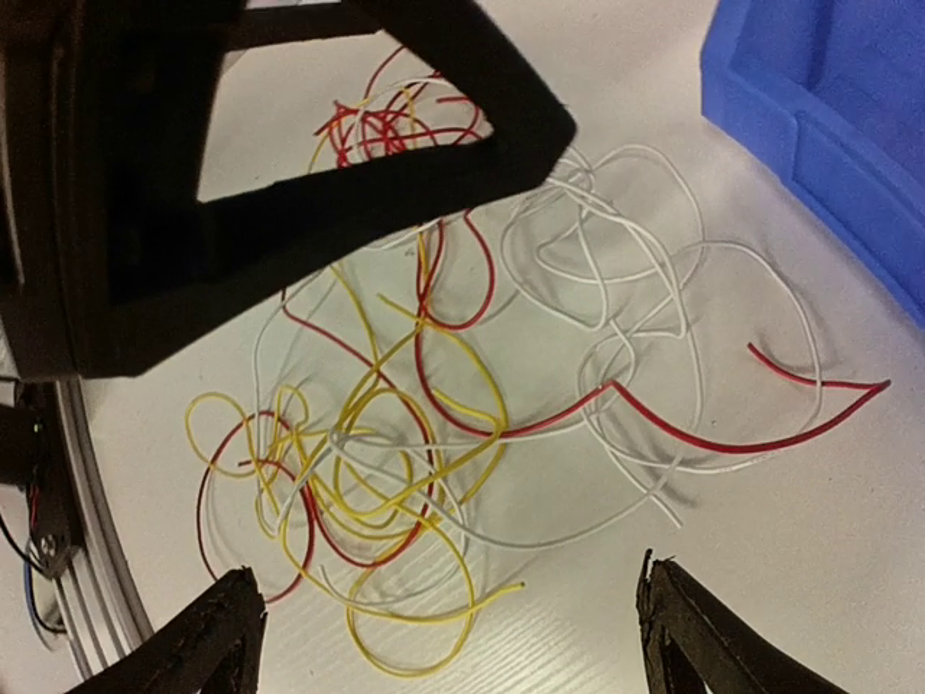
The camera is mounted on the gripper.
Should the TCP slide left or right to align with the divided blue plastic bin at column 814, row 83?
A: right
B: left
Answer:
A
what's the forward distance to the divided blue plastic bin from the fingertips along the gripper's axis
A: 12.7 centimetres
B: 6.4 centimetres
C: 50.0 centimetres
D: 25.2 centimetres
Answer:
A
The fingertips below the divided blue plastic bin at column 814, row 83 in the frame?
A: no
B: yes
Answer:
B
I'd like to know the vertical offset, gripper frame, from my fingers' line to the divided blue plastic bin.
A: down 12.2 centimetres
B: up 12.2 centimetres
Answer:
B
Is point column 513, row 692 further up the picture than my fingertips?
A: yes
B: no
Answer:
B
